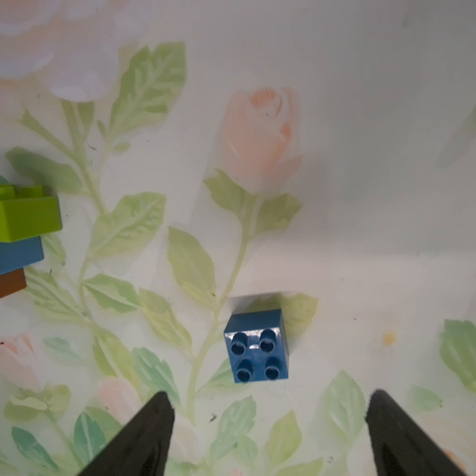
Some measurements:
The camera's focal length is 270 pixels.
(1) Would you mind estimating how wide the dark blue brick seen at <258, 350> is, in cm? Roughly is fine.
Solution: About 3 cm.
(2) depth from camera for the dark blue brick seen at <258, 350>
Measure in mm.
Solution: About 147 mm.
